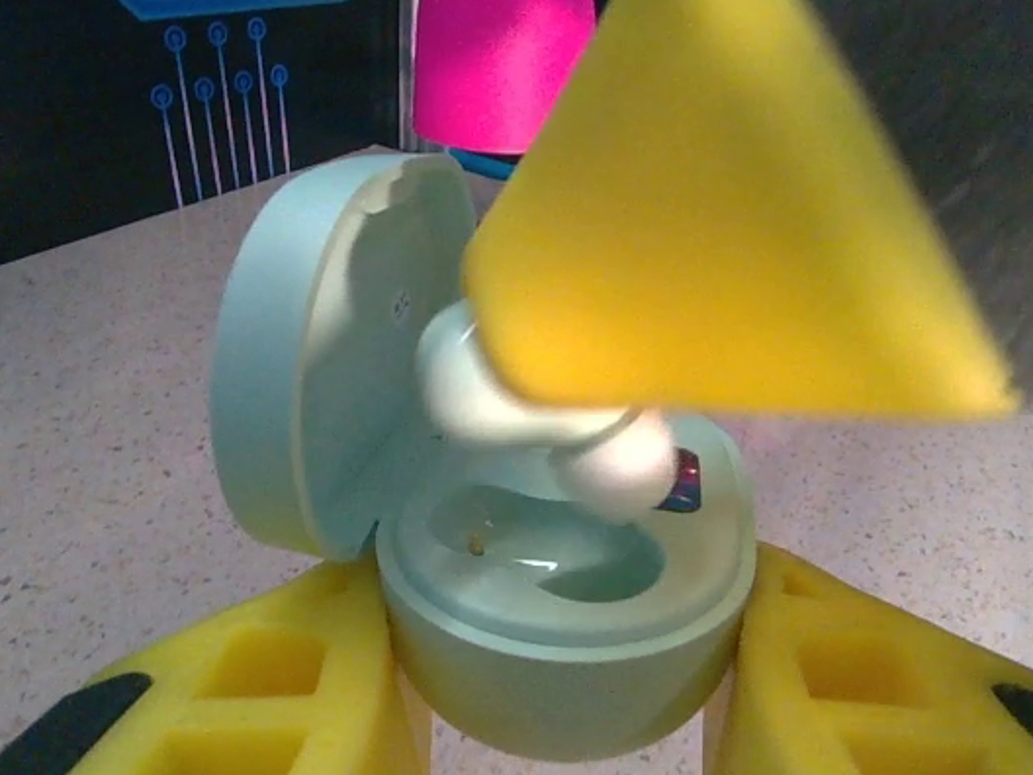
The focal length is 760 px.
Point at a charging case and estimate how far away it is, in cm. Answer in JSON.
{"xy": [566, 635], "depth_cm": 6.3}
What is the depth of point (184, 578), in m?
0.29
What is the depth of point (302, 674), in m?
0.07
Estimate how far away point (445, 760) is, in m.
0.24
